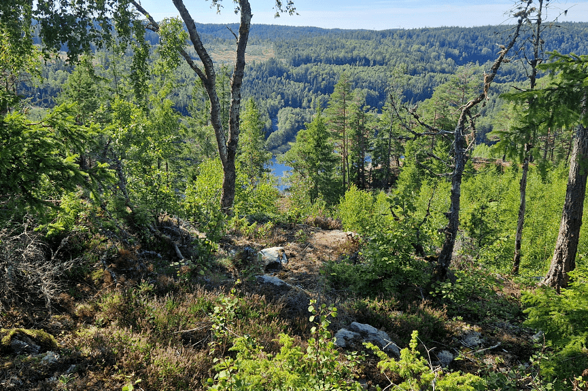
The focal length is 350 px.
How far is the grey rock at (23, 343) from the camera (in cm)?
408.2
